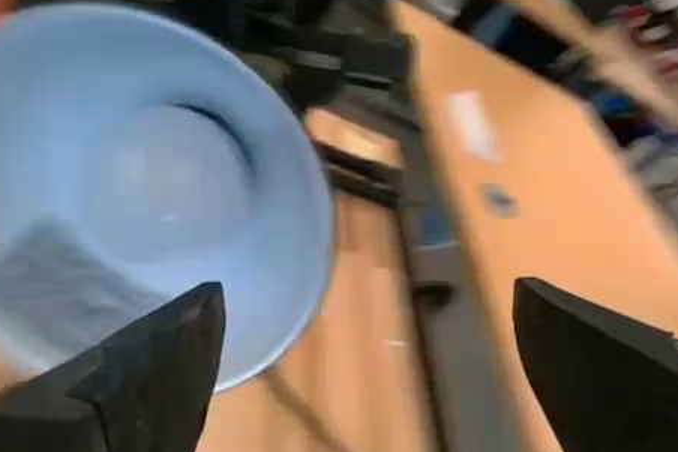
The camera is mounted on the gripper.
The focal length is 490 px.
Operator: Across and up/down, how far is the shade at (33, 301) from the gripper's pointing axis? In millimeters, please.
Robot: Left by 113 millimeters, down by 31 millimeters
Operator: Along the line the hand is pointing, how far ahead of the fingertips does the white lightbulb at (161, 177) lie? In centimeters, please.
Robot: 7.7 centimeters
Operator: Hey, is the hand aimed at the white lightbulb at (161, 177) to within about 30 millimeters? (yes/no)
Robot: No
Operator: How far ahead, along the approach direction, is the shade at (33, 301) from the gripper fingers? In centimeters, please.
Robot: 5.9 centimeters
